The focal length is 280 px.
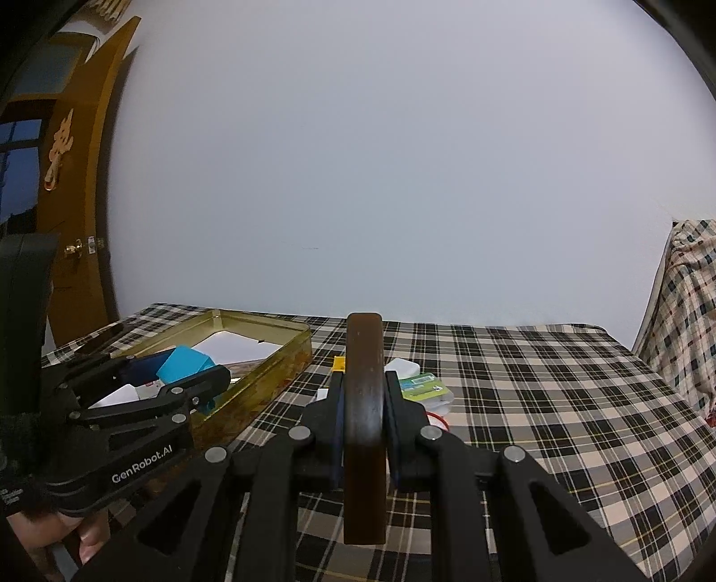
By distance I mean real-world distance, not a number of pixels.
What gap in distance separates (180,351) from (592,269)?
661 mm

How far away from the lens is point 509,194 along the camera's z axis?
41.3cm

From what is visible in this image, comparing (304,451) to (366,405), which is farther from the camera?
(366,405)

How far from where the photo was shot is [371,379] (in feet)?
0.328

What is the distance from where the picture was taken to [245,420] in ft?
0.737

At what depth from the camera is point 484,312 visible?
48.6 cm

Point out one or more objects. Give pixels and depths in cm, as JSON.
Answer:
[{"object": "comb", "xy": [365, 403], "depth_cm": 9.5}]

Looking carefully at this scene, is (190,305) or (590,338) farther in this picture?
(190,305)

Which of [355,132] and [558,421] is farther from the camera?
[355,132]

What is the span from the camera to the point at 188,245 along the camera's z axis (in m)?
0.560

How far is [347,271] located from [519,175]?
0.373 meters

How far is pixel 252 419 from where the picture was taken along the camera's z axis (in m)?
0.232

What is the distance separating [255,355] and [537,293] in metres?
0.504

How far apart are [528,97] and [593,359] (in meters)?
0.489

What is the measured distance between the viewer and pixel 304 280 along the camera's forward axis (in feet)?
1.748

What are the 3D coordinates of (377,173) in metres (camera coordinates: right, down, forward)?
(0.026, -0.232, 0.445)

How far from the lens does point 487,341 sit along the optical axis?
1.388 ft

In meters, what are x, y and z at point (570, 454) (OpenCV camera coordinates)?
(0.190, 0.137, 0.168)
